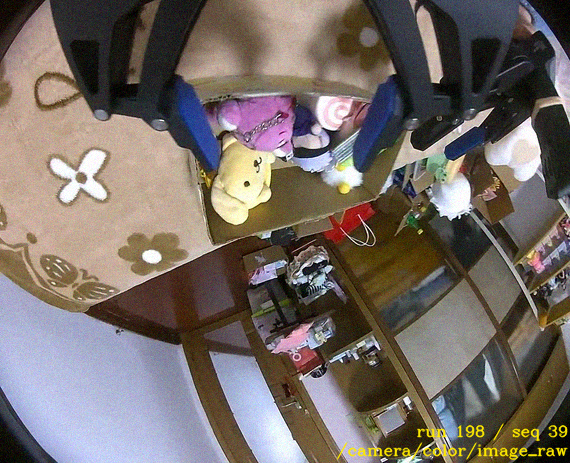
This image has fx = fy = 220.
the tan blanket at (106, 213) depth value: 22.5 cm
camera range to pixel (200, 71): 17.5 cm
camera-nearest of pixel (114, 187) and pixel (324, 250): Pixel (114, 187)
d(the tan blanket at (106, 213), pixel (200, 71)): 21.7 cm
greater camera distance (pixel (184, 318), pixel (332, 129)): Pixel (184, 318)
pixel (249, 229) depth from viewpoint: 23.0 cm
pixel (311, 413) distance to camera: 122.1 cm
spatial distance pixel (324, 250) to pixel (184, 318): 128.4 cm
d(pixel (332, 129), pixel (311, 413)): 183.7 cm
